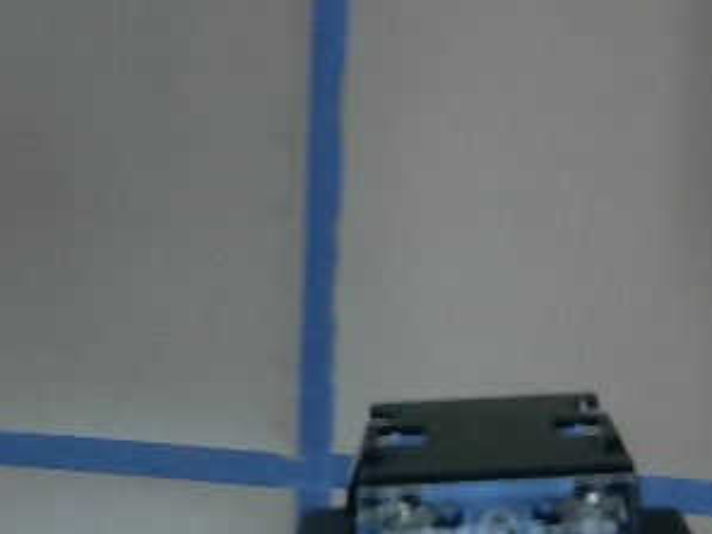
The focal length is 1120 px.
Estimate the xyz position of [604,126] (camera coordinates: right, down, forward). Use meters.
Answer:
(0.062, -0.035, 0.274)

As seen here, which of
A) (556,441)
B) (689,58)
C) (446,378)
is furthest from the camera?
(446,378)

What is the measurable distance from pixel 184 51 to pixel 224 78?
0.041ft

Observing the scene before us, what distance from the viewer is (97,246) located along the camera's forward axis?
0.296 m

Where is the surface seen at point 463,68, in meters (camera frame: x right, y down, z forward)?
(0.027, -0.050, 0.276)

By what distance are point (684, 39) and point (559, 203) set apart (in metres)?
0.051

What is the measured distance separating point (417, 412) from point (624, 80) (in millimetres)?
146

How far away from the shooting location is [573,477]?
0.130 meters

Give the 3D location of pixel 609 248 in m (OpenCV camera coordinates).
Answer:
(0.064, -0.005, 0.280)

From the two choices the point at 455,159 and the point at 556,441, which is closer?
the point at 556,441

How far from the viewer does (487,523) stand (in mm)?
130

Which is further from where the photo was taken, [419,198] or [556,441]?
[419,198]

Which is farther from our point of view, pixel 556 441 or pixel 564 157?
pixel 564 157

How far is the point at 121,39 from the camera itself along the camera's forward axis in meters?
0.286

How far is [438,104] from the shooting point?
27.8cm

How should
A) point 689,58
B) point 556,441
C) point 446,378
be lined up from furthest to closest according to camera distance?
point 446,378
point 689,58
point 556,441

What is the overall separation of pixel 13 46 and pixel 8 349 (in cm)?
8.0

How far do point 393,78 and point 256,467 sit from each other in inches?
4.26

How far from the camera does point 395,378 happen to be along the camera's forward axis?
292 millimetres

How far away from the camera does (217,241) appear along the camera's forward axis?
0.956ft

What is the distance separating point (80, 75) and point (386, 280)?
0.095 meters

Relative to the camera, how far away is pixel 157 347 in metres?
0.298

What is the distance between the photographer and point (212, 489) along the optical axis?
303 millimetres
